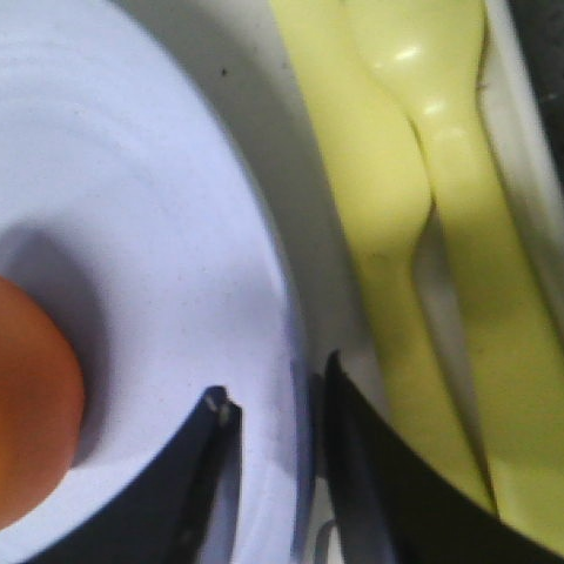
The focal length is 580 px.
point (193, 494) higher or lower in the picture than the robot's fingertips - Lower
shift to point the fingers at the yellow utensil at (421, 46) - Right 28 millimeters; up 71 millimeters
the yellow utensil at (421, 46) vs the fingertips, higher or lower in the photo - Higher
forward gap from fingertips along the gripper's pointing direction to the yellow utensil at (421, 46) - 27 millimeters
